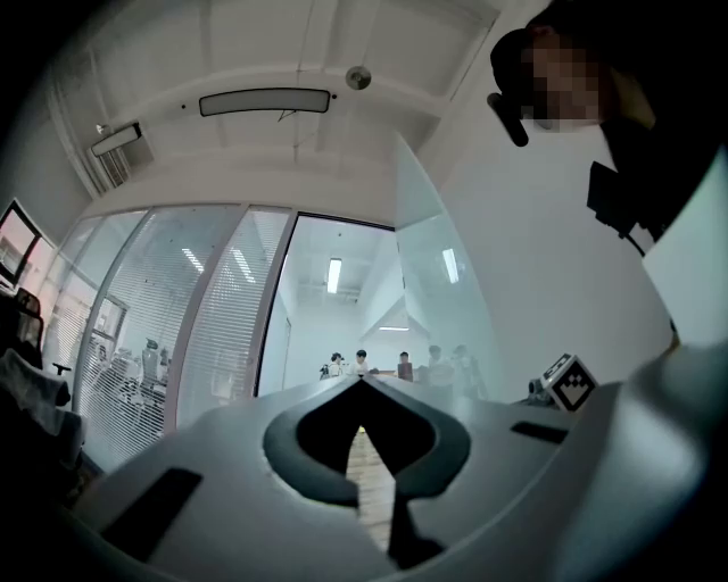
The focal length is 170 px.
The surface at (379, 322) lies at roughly 3285 millimeters from the camera.
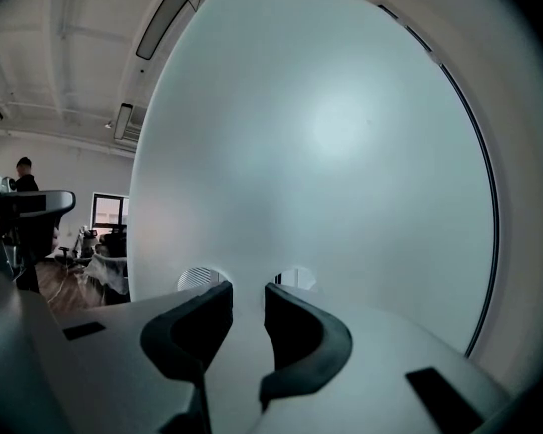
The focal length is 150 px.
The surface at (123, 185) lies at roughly 2788 millimeters from the camera.
